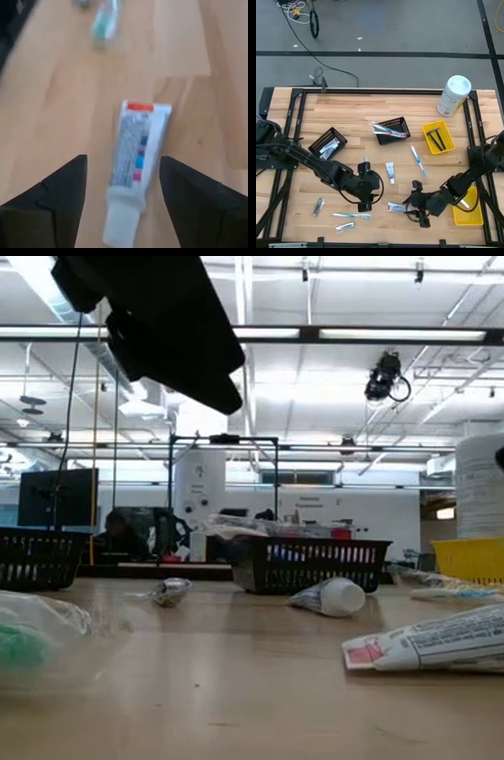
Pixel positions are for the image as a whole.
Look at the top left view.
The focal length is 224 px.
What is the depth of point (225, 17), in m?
0.21
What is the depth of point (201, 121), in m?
0.16
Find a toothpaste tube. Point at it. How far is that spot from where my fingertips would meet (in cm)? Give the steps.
Where the fingertips would meet: at (128, 163), depth ≈ 10.9 cm
Toothpaste tube: at (134, 155), depth ≈ 13.0 cm
Ahead = object depth - fingertip depth = 13.0 - 10.9 = 2.1 cm
Right of the fingertips ≈ 0.6 cm
Down from the fingertips ≈ -0.1 cm
Distance = sqrt(ahead^2 + right^2 + down^2) = sqrt(2.1^2 + 0.6^2 + (-0.1)^2) = 2.2 cm
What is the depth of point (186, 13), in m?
0.23
